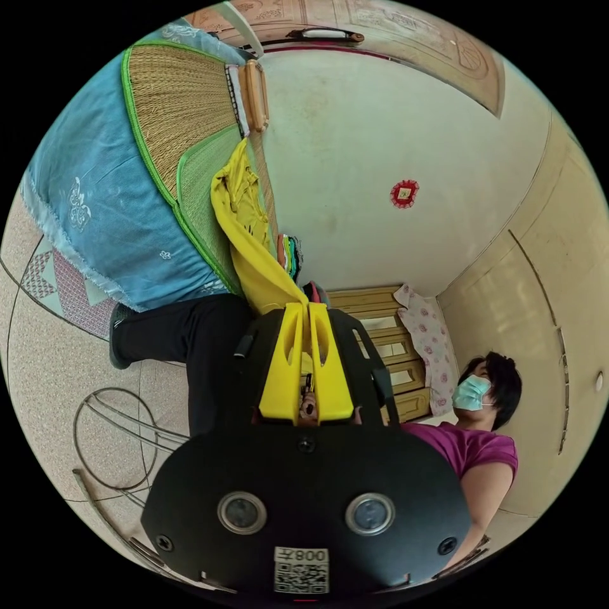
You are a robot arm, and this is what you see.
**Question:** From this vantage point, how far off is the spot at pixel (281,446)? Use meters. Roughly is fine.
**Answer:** 0.05 m

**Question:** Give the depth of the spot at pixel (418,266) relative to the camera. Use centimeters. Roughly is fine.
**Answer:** 229 cm

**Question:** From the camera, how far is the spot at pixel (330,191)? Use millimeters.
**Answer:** 1326 mm

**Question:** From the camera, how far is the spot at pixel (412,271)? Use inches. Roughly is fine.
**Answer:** 94 in

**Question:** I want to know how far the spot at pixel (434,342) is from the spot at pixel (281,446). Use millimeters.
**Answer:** 2842 mm

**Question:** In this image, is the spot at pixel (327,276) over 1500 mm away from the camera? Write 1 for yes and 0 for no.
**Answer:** 1

